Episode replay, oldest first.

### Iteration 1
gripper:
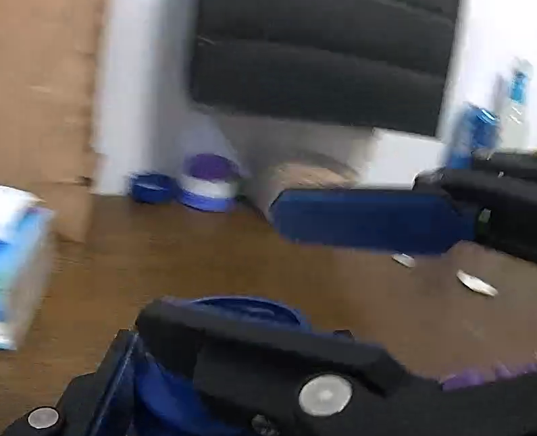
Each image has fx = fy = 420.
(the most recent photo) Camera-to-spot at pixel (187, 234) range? around 388 millimeters

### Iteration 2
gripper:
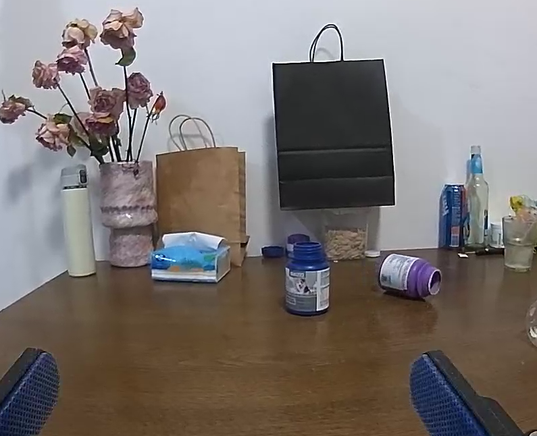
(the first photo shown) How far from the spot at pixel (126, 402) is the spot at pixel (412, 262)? around 379 millimeters
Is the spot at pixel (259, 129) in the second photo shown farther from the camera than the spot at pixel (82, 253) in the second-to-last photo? yes
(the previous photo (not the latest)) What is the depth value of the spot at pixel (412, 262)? around 417 millimeters
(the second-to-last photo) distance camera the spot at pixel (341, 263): around 391 millimeters
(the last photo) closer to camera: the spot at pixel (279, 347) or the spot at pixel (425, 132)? the spot at pixel (279, 347)
